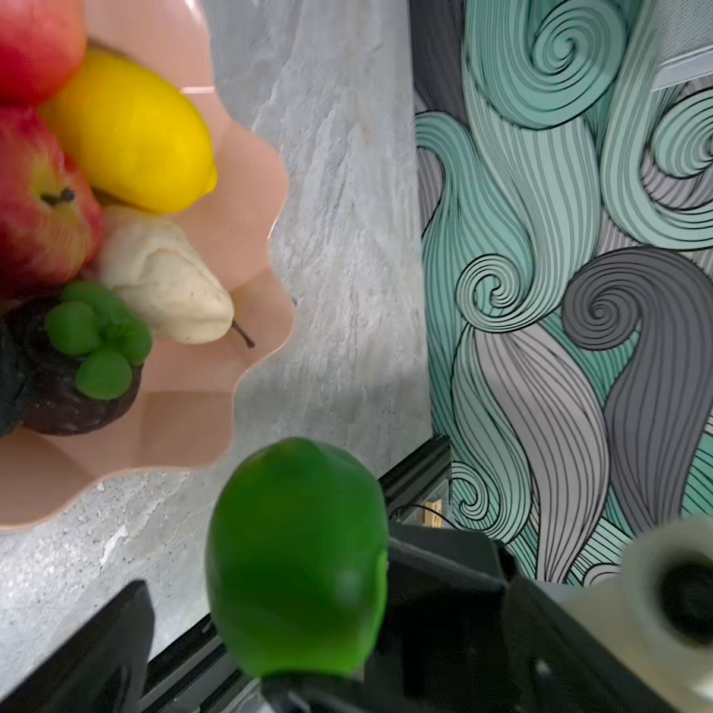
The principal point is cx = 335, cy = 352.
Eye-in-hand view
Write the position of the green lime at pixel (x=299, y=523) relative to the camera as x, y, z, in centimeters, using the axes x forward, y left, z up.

(9.1, 0.7, -3.4)

